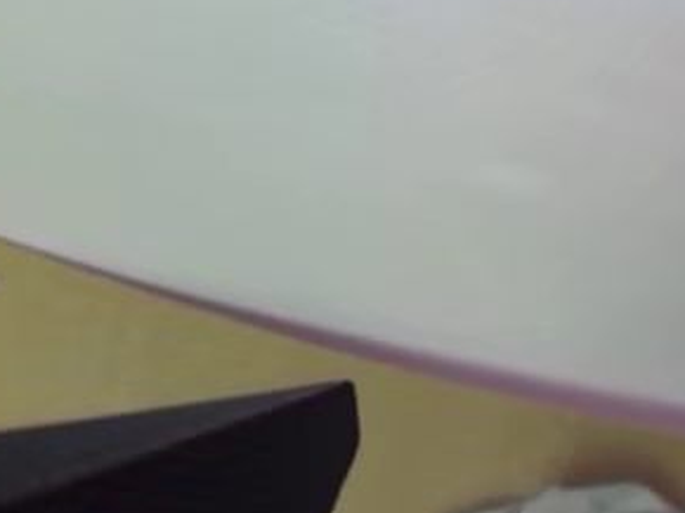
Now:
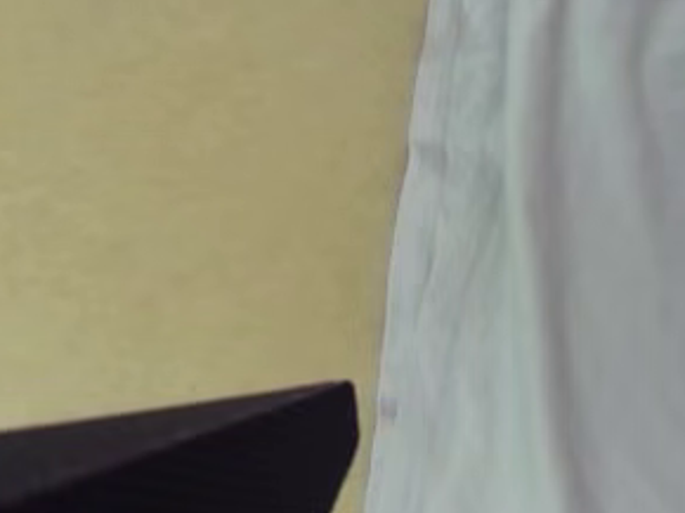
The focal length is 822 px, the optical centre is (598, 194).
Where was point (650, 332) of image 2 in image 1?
out of view
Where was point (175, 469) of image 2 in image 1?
on the gripper
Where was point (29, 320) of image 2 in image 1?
out of view
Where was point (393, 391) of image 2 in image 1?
out of view
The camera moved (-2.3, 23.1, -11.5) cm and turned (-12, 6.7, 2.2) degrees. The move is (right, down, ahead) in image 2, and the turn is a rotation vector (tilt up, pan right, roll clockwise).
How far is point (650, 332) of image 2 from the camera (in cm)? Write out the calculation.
Match in image 1: out of view, so can't triangulate
Depth ≈ 37.6 cm
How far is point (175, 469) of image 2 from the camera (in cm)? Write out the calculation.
Match in image 1: it moves with the camera, so can't triangulate
Depth ≈ 6.2 cm
